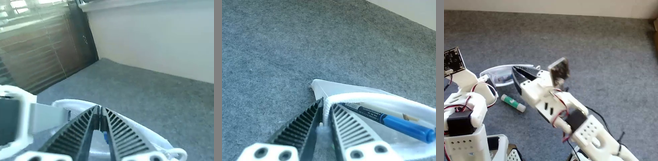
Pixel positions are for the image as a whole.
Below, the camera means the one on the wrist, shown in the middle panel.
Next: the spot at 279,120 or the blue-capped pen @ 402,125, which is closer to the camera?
Closer: the blue-capped pen @ 402,125
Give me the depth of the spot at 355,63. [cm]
Approximately 34.5 cm.
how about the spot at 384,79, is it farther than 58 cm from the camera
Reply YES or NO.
NO
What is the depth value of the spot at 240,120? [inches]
That's 10.1 in.
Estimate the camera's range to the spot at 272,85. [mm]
Approximately 291 mm.
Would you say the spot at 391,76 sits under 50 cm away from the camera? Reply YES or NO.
YES
